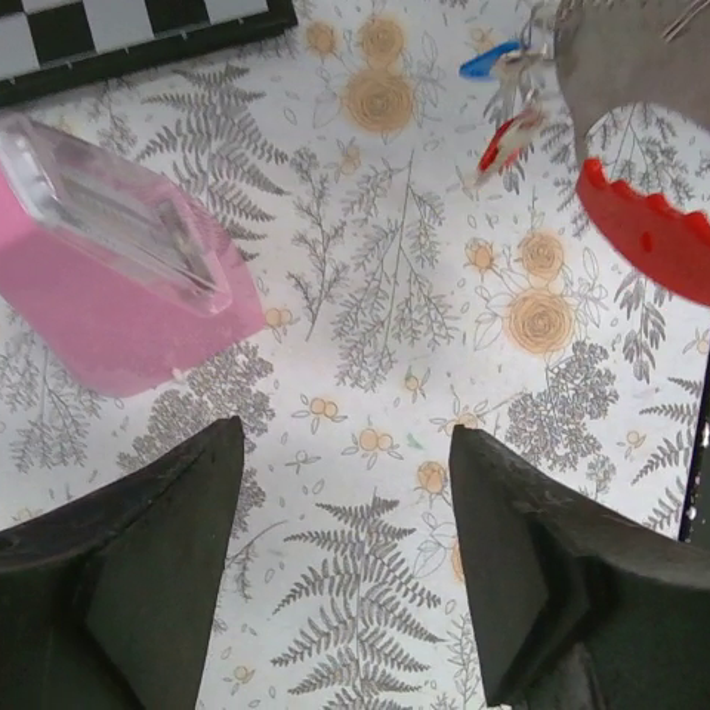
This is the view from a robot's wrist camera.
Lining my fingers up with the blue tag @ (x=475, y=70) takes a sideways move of 8.2 centimetres right.
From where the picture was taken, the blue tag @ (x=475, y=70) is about 40.5 centimetres away.
